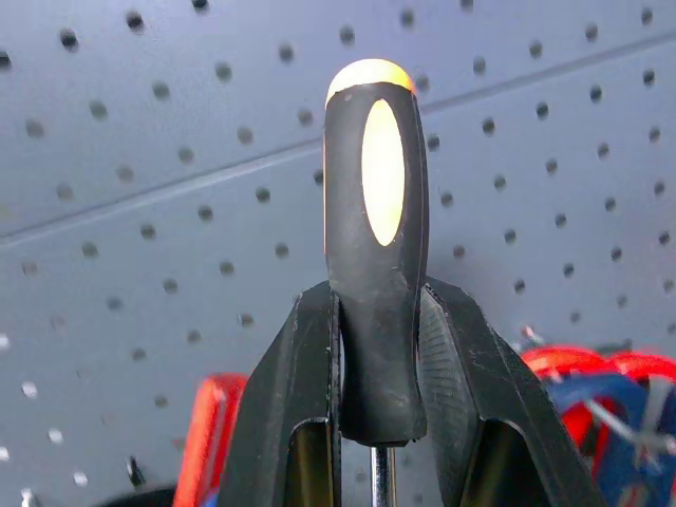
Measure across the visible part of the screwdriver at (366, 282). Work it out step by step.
Actual span ≈ 2.1 cm
Endpoints: (330, 283), (424, 282)
Apparent span = √((424 − 330)² + (283 − 282)²) = 94 px
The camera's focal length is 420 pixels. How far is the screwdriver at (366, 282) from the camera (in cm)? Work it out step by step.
Depth = focal length × actual span ÷ apparent span = 420 × 2.1 ÷ 94 = 9.4 cm
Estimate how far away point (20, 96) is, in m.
0.168
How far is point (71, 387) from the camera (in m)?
0.200
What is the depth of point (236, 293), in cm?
19.6
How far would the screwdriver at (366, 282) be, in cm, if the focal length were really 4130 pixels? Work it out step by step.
Depth = focal length × actual span ÷ apparent span = 4130 × 2.1 ÷ 94 = 92.3 cm
